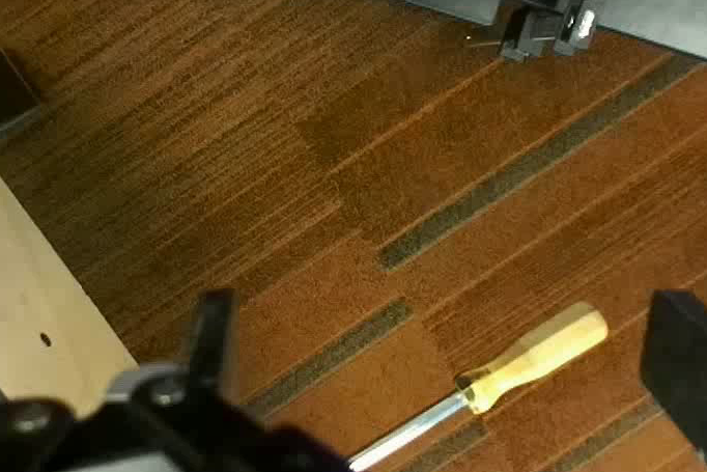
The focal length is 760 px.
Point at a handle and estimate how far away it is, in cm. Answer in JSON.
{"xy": [572, 330], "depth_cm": 57.6}
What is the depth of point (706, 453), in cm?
13.6
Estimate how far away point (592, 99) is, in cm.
140.4
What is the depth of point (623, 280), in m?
1.50
